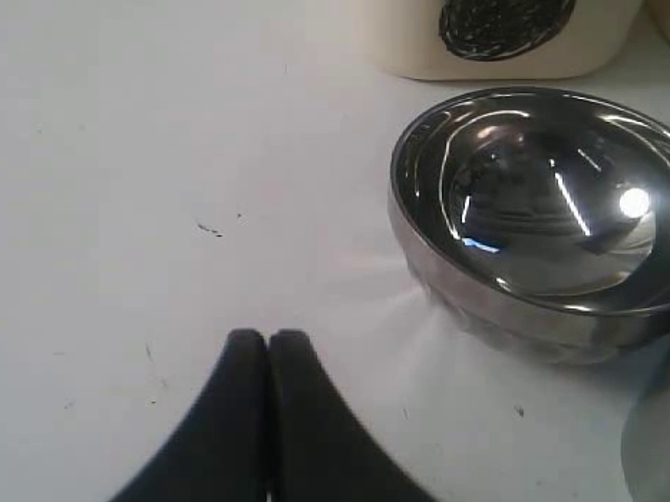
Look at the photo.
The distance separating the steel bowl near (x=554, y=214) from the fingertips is 0.181m.
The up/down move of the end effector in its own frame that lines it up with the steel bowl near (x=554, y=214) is 0.028m down.
